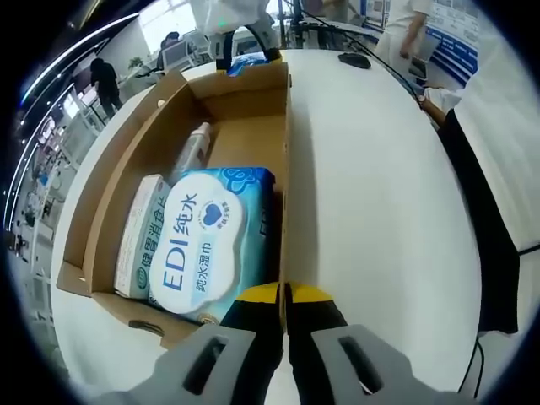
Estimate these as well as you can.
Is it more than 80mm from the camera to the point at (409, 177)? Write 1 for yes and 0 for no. 1
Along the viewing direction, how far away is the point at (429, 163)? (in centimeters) about 20cm
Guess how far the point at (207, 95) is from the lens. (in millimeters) about 214mm
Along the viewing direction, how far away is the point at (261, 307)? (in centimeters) about 8cm
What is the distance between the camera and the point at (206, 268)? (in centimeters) about 10cm
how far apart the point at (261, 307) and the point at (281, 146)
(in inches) about 8in
